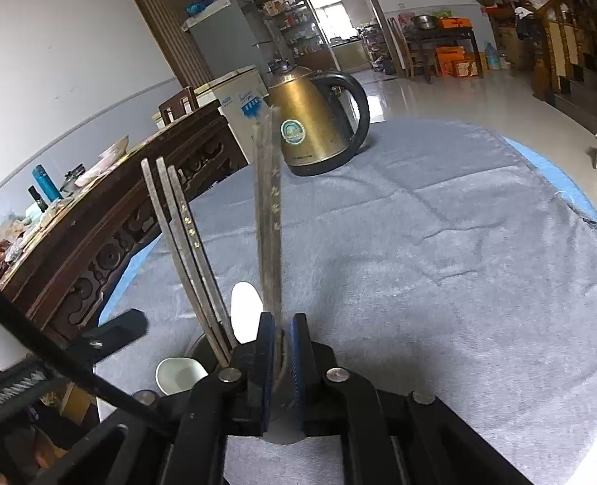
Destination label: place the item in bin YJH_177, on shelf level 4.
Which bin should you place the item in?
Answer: Bin YJH_177
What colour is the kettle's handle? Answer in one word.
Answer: Black
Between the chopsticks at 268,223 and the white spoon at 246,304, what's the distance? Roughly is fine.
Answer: Straight line: 7 cm.
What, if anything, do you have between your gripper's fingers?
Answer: Thin, grayish sticks that look like chopsticks stand upright between my gripper's fingers.
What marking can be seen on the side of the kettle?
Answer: There is a round green and white sticker on its side.
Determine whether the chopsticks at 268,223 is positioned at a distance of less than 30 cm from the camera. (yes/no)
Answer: Yes.
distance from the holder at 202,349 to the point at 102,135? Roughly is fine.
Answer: My estimate is 189 cm.
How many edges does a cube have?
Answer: A cube has twelve edges.
